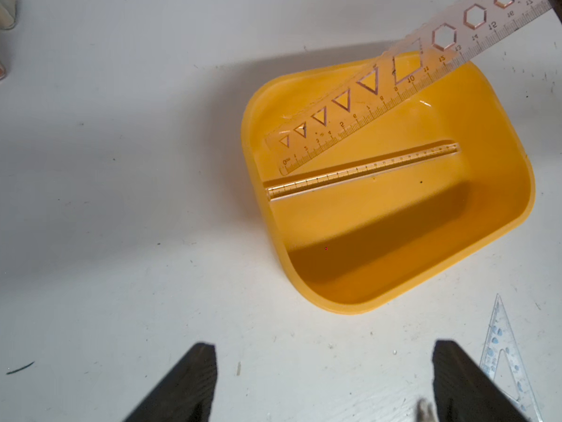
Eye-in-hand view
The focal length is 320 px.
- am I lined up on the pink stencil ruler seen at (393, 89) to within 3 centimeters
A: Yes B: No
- B
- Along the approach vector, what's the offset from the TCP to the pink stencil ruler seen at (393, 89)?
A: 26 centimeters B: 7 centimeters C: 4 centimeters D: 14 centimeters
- D
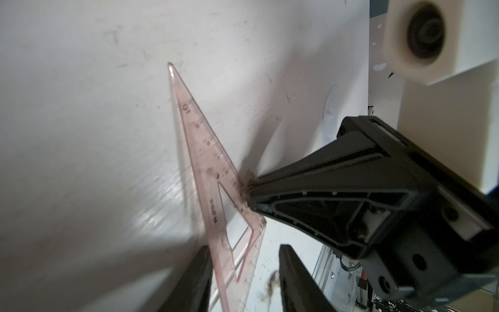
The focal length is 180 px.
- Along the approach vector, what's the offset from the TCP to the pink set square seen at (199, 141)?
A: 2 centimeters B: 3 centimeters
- A
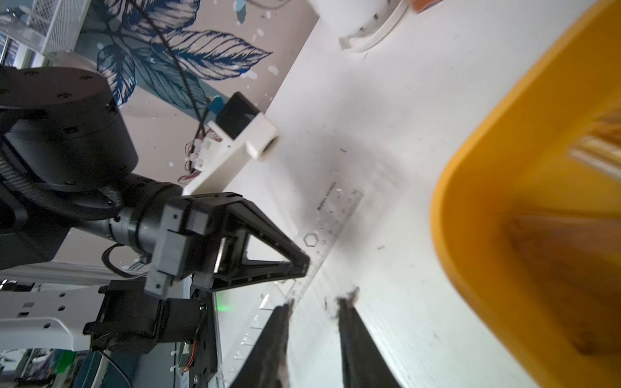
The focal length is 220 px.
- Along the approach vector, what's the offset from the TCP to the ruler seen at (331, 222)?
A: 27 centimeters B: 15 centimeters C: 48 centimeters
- B
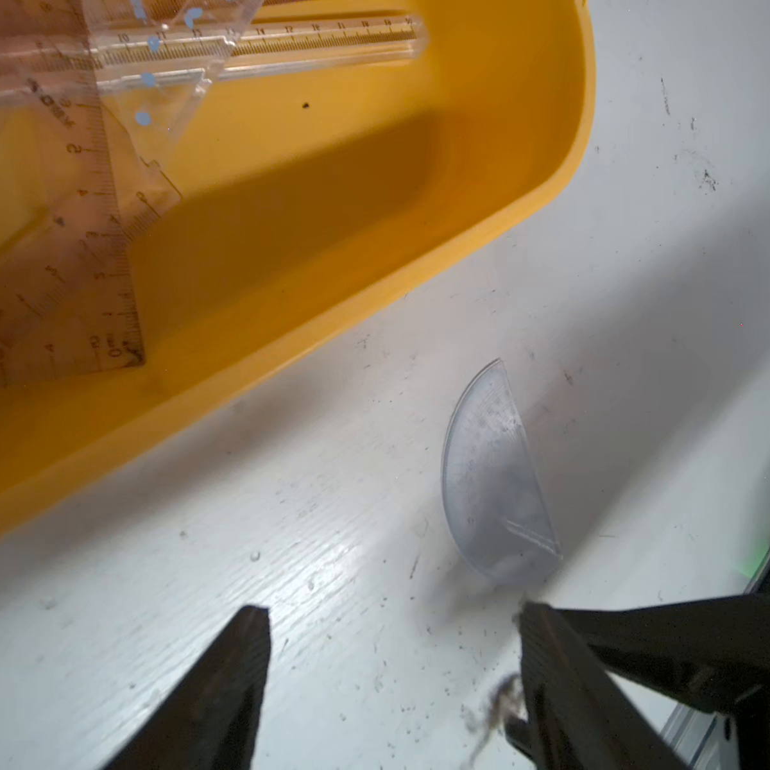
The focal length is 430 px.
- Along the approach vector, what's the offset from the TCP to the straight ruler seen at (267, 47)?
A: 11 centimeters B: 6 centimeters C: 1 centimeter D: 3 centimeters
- A
